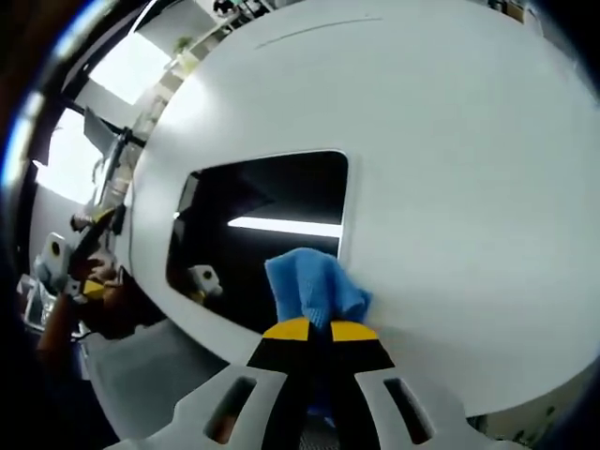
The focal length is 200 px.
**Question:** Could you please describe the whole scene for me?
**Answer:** A gripper with yellow-tipped fingers is holding a blue cloth against the edge of a dark, glossy rectangular panel on a white table. The panel reflects a bright strip of light. Bright windows and some cluttered items can be seen in the background on the left.

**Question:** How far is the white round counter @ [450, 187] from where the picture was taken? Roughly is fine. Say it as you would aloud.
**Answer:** twelve centimetres

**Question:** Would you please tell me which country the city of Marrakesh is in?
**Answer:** Marrakesh is in Morocco.

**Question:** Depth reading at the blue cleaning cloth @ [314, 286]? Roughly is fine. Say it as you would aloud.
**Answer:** eleven centimetres

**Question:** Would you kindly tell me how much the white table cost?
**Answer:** I'm afraid the photo can't tell me what the table cost.

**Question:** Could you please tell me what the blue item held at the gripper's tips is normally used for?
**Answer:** Wiping and cleaning surfaces.

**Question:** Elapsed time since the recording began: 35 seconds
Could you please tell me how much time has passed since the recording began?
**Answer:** 35 seconds have passed since the recording began.

